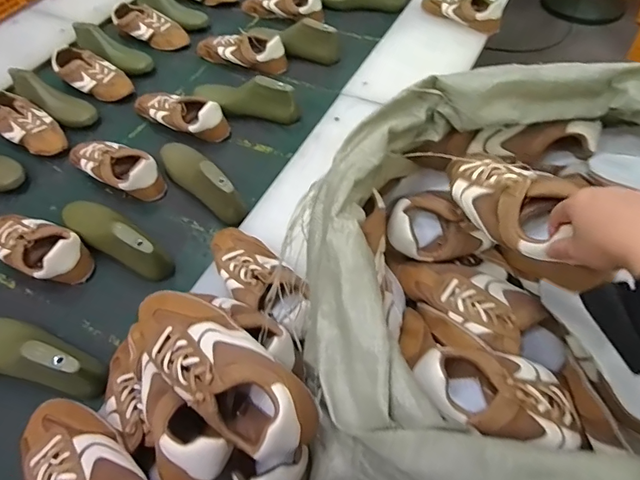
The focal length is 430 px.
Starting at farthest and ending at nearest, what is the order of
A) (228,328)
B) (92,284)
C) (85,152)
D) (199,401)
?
(85,152) → (92,284) → (228,328) → (199,401)

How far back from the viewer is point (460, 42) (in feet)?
3.893

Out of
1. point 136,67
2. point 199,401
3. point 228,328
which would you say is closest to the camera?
point 199,401

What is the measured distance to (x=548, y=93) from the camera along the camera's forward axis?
1.884 feet

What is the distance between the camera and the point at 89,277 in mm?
790

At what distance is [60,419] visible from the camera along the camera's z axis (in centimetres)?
49.4

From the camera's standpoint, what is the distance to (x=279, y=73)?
117.1cm

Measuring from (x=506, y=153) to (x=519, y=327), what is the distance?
25.0cm

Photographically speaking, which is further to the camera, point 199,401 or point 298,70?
point 298,70

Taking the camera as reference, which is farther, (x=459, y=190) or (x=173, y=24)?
(x=173, y=24)

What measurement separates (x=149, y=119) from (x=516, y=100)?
0.817 m

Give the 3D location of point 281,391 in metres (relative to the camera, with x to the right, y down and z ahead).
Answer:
(-0.041, 0.160, 0.450)

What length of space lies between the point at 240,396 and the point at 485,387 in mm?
298

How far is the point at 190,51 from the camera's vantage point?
127.6 centimetres

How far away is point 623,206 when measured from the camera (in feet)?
1.132

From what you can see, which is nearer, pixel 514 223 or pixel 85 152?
pixel 514 223

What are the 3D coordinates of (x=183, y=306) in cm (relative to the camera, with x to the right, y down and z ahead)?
(-17.2, 8.3, 52.8)

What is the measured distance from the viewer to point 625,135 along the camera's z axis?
678mm

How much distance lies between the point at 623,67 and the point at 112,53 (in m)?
1.152

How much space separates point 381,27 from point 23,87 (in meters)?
1.018

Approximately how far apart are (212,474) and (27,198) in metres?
0.784

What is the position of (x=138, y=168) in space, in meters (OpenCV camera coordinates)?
(-0.367, -0.144, 0.852)

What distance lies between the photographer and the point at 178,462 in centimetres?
45.6
